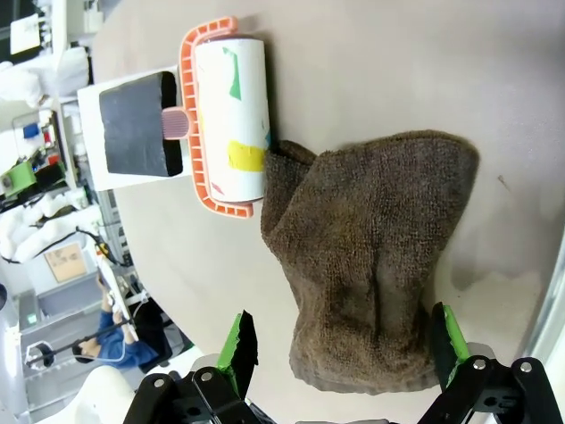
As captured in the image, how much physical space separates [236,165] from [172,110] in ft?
0.224

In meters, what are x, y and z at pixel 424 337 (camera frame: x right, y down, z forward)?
(0.073, 0.064, 0.148)

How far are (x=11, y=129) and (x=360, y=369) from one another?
553.0 centimetres

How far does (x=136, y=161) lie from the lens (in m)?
0.246

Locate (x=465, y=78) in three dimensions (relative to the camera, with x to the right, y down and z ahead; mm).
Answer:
(75, -55, 112)

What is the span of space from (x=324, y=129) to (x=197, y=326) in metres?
0.406

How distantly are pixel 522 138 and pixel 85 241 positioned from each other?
111.69 inches

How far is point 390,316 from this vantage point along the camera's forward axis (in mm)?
147

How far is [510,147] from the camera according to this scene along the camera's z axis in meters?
0.106

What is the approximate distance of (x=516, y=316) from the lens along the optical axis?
11.9cm

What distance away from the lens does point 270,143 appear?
0.208m

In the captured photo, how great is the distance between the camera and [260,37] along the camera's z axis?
0.630 ft

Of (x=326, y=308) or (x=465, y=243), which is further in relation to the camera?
(x=326, y=308)

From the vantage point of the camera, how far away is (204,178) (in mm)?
219

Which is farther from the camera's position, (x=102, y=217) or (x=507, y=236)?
(x=102, y=217)

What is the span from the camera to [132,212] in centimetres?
57.8

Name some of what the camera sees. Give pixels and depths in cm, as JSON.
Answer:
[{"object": "cloth", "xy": [371, 257], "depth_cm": 14.9}]

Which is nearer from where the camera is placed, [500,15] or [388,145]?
[500,15]
